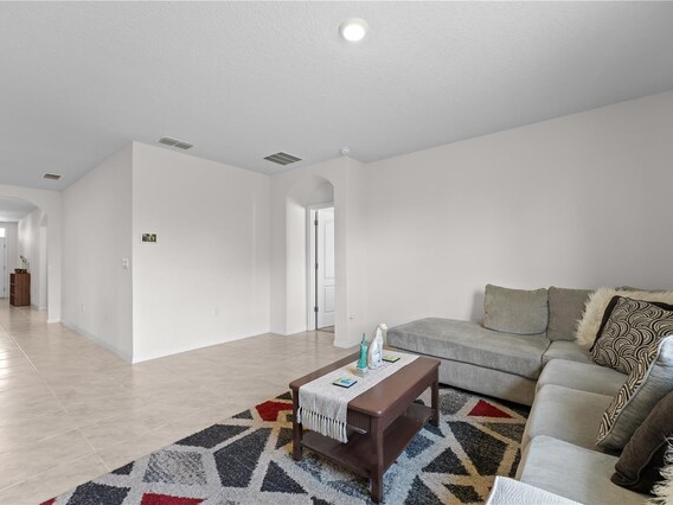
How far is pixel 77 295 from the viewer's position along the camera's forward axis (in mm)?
5461

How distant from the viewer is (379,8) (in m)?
1.82

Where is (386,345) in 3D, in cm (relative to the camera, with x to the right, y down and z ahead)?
(55, 101, 358)

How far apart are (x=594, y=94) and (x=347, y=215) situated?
280cm

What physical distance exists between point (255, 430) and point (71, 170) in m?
5.13

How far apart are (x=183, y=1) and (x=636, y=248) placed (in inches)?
153

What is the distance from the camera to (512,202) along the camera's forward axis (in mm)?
3540

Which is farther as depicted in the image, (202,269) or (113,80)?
(202,269)

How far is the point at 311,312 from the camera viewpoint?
18.3ft

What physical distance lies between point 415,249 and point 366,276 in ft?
2.83

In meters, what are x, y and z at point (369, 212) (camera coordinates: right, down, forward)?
(0.47, -0.57, 4.72)

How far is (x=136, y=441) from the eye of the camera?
7.14ft

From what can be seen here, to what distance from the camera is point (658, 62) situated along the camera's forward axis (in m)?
2.34

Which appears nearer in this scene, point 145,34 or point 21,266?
point 145,34

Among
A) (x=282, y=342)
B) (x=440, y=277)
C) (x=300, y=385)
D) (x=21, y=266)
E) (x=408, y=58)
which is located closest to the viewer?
(x=300, y=385)

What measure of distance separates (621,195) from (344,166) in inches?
118

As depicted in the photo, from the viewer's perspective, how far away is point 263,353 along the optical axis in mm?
4171

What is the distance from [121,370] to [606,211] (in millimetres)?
5133

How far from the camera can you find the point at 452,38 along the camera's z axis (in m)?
2.07

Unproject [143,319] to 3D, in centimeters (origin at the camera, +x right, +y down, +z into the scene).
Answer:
(-227, 79, 392)

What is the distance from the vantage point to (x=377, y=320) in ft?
15.2

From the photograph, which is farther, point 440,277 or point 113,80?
point 440,277

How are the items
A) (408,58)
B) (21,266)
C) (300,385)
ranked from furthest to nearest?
(21,266) → (408,58) → (300,385)
